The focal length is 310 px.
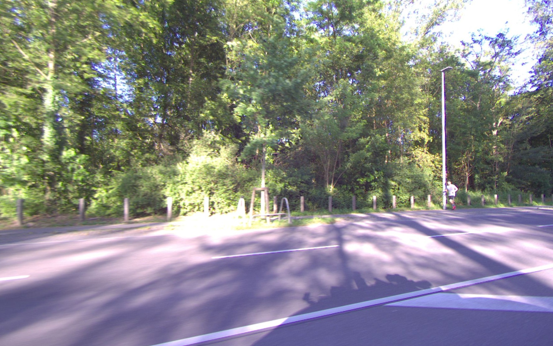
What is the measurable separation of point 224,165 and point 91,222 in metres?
6.09

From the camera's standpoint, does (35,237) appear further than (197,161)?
No

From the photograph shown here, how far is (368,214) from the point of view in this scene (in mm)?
14382

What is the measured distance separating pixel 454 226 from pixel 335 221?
3.94 m

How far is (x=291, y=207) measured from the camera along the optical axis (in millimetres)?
16219

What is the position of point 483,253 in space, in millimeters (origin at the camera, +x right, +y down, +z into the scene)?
(4393, 1630, 6669)

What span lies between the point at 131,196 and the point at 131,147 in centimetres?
566

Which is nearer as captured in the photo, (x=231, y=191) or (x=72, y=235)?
(x=72, y=235)

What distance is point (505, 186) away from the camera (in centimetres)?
3023

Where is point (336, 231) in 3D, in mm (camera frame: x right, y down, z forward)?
(1724, 1624, 8966)

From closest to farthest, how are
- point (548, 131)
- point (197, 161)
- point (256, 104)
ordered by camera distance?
point (256, 104) → point (197, 161) → point (548, 131)

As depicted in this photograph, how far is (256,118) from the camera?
475 inches

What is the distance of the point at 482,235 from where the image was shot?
8.81 metres

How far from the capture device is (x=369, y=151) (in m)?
19.9

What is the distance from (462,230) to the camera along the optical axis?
31.5ft

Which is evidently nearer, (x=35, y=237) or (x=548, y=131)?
(x=35, y=237)

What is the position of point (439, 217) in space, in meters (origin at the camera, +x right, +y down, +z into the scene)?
(6.76, 1.78, 13.01)

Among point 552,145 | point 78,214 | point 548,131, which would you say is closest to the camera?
point 78,214

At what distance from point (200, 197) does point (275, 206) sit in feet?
12.1

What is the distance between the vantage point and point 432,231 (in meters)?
9.49

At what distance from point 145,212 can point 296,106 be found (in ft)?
26.2

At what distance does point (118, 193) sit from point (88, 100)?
241 inches

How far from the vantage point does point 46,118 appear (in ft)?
39.2
